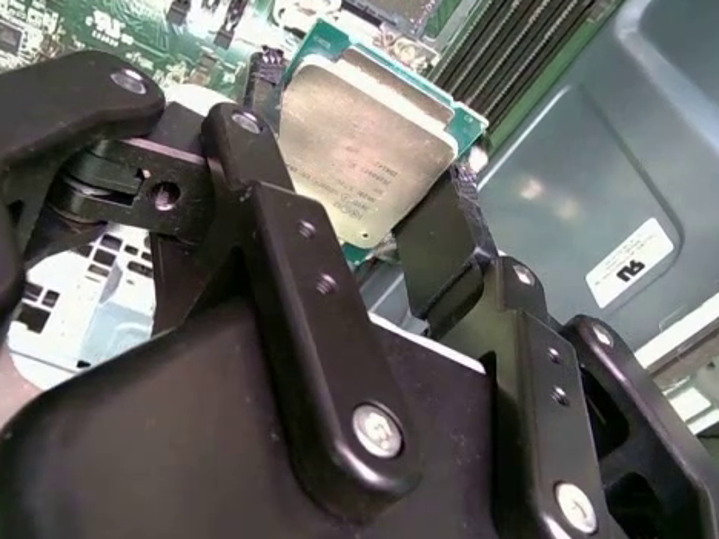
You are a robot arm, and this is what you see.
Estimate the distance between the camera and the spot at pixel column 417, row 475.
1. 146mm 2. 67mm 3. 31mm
2. 67mm
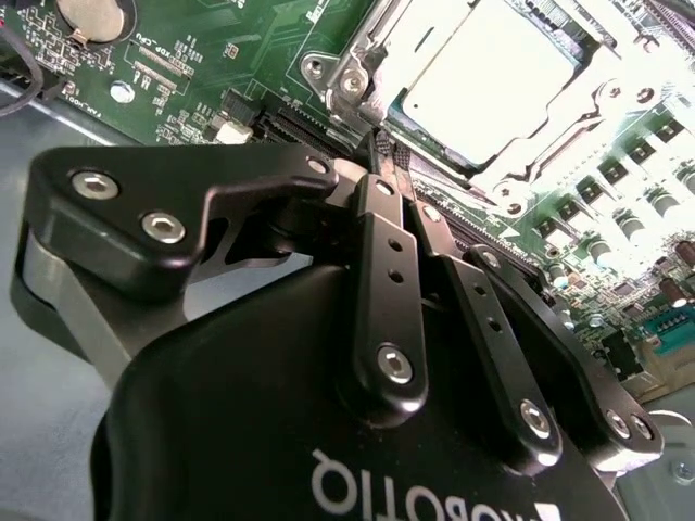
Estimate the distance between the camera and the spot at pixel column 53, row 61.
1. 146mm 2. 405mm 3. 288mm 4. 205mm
1. 146mm
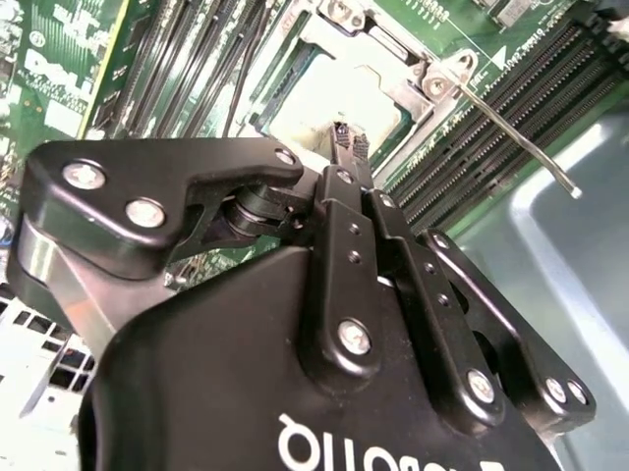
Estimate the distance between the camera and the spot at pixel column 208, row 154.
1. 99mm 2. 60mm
1. 99mm
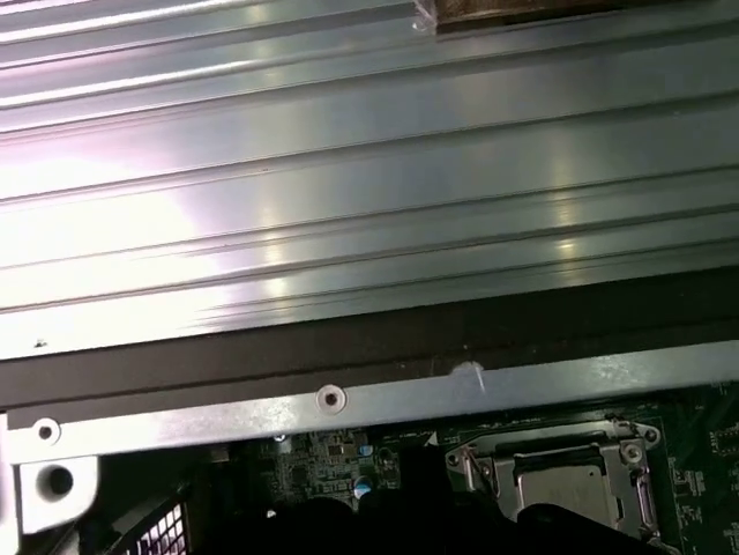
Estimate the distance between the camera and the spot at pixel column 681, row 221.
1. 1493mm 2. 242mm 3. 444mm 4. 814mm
2. 242mm
